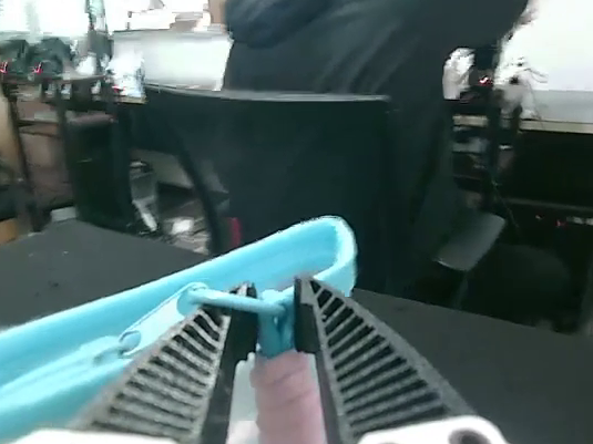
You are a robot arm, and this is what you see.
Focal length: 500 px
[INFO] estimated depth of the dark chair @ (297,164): 28.5 inches
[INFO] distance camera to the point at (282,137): 28.0 inches
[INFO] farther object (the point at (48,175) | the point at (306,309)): the point at (48,175)
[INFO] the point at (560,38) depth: 56.5 inches
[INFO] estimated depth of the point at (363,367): 3.8 inches
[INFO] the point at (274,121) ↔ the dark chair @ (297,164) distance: 2.8 inches
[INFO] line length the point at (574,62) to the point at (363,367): 64.4 inches
